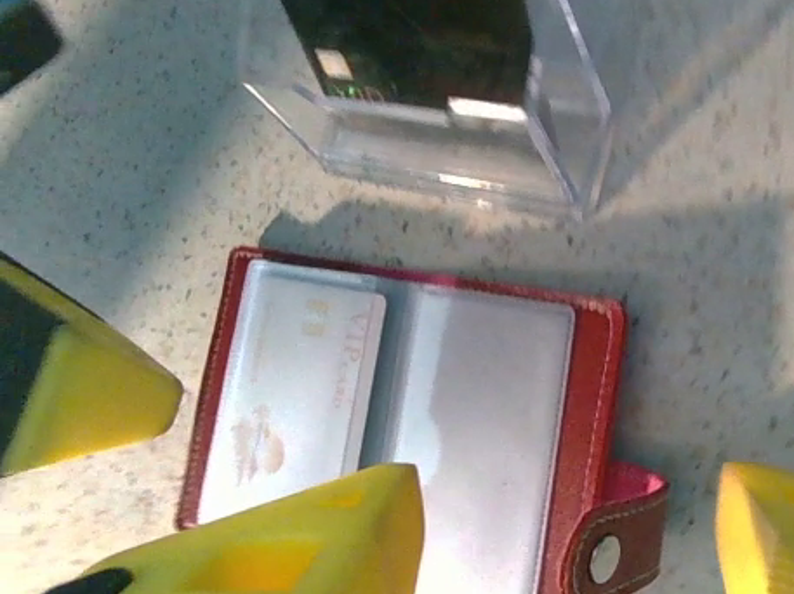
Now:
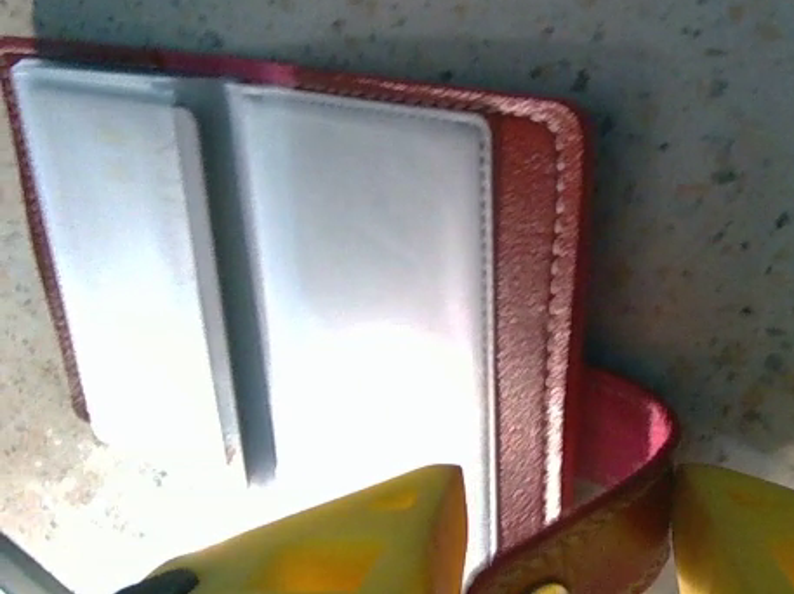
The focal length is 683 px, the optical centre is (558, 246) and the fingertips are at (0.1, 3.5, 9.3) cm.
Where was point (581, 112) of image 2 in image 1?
[624, 311]
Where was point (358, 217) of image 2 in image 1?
[484, 364]
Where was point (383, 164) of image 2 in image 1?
[506, 333]
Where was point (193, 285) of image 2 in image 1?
[349, 405]
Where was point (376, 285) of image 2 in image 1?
[488, 403]
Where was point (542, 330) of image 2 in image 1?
[589, 432]
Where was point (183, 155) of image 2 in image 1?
[370, 322]
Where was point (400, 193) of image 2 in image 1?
[514, 351]
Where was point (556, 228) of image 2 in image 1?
[603, 373]
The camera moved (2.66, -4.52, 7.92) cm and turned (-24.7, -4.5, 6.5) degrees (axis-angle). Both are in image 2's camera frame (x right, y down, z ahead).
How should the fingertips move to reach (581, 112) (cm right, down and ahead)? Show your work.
Same point in image 1: (624, 311)
Lens distortion: small
With the camera's turn undone = (624, 311) rotated by (24.7, 4.5, -6.5) degrees = (675, -5)
Shift in y = -5 - 112 = -117 px
Pixels from centre = -5 - 246 = -251 px
Depth = (focal length * move down - pixels from centre * move ahead) / shift = (683 * (-4.52) - (-251) * 7.92) / (-117) = (-3087.16 - (-1987.92)) / (-117) = -1099.24 / (-117) = 9.4 cm
Right of the camera = (x - centre x) * depth / focal length = (581 - 558) * 9.4 / 683 = 0.3 cm
Down from the camera = (y - centre y) * depth / focal length = (112 - 246) * 9.4 / 683 = -1.8 cm
Offset = (right, down, depth) - fingertips = (0.3, -1.8, 9.4) - (0.1, 3.5, 9.3) = (0.2, -5.3, 0.1) cm
Would the fingertips close on that exact spot? no
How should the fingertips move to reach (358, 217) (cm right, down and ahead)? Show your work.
Same point in image 1: (484, 364)
Lens distortion: small
With the camera's turn undone = (484, 364) rotated by (24.7, 4.5, -6.5) degrees = (535, 70)
Shift in x = 535 - 358 = 177 px
Pixels from centre = 535 - 558 = -23 px
Depth = (focal length * move right - pixels from centre * move ahead) / shift = (683 * 2.66 - (-23) * 7.92) / 177 = (1816.78 - (-182.16)) / 177 = 1998.94 / 177 = 11.3 cm
Right of the camera = (x - centre x) * depth / focal length = (358 - 558) * 11.3 / 683 = -3.3 cm
Down from the camera = (y - centre y) * depth / focal length = (217 - 246) * 11.3 / 683 = -0.5 cm
Offset = (right, down, depth) - fingertips = (-3.3, -0.5, 11.3) - (0.1, 3.5, 9.3) = (-3.4, -4.0, 2.0) cm
Would the fingertips close on that exact spot? no
